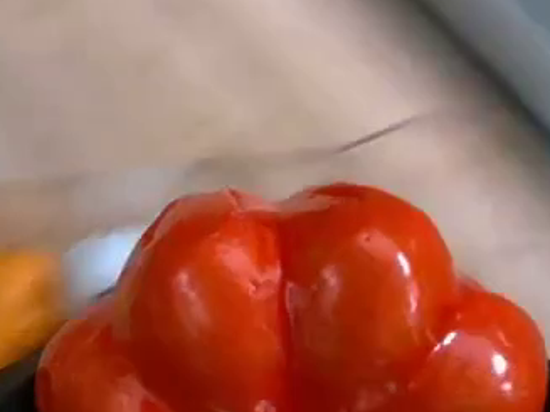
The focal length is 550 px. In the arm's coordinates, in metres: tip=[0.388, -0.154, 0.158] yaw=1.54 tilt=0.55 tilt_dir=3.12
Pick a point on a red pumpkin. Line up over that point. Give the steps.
Red pumpkin: at (291, 374)
Spot straight below the gripper: (284, 368)
Error right in the image ~ -0.003 m
Error up in the image ~ -0.001 m
Image right, in the arm's axes = (cos(yaw), sin(yaw)) = (cos(1.54), sin(1.54)) = (0.031, 1.000)
Image up, in the arm's axes = (-sin(yaw), cos(yaw)) = (-1.000, 0.031)
Move = error right * image right + error up * image up = -0.003 * (0.031, 1.000) + (-0.001) * (-1.000, 0.031) = (0.001, -0.003) m
New position = tip + move = (0.388, -0.154) + (0.001, -0.003) = (0.389, -0.157) m
Length of the move = sqrt(0.001**2 + (-0.003)**2) = 0.003 m
Lined up before the move (within 0.02 m)? 0.003 < 0.02, so yes
